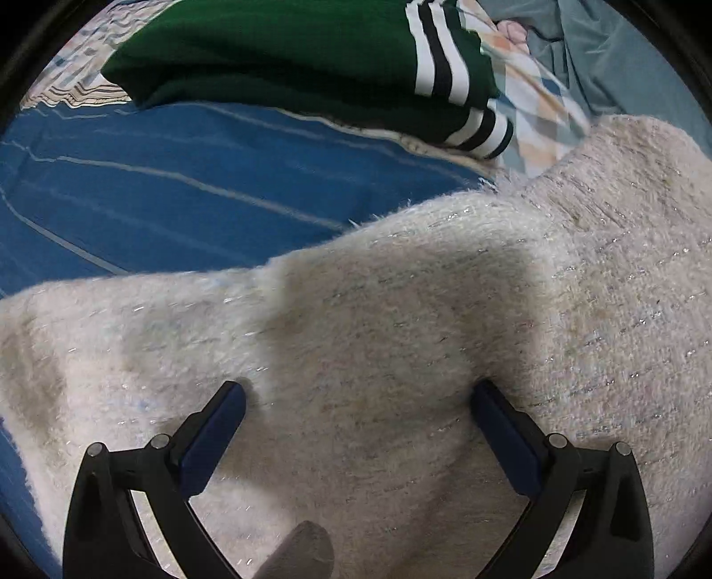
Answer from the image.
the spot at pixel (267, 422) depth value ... 92 mm
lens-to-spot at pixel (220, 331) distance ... 94 mm
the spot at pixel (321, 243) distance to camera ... 107 mm
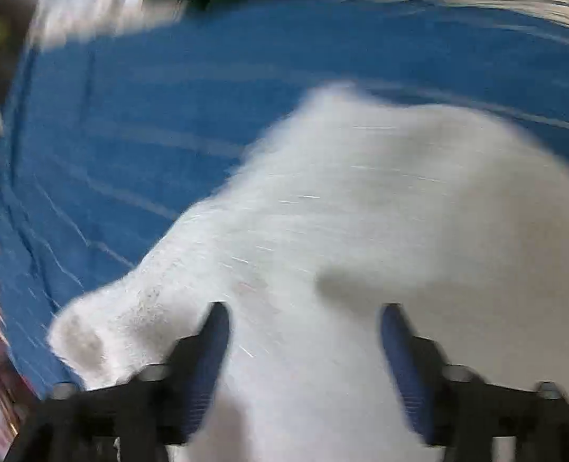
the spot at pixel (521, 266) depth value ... 141 mm
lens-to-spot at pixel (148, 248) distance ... 272 mm
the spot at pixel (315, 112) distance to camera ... 196 mm
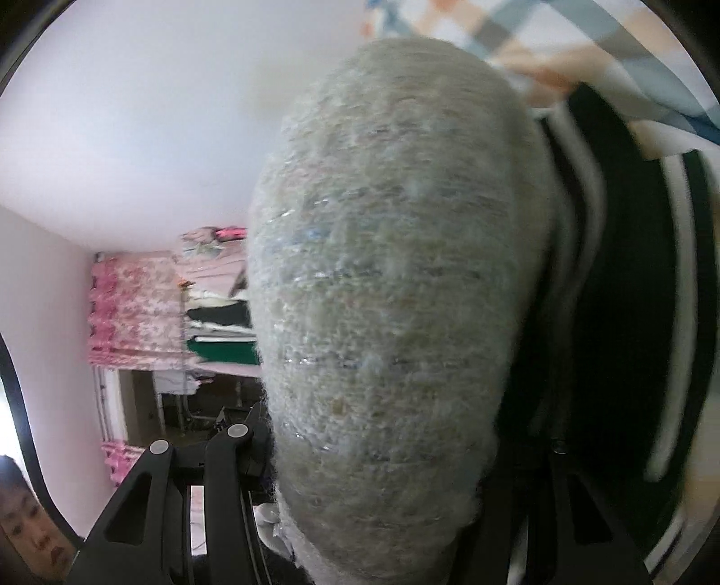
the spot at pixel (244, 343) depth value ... 2123 mm
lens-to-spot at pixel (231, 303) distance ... 2135 mm
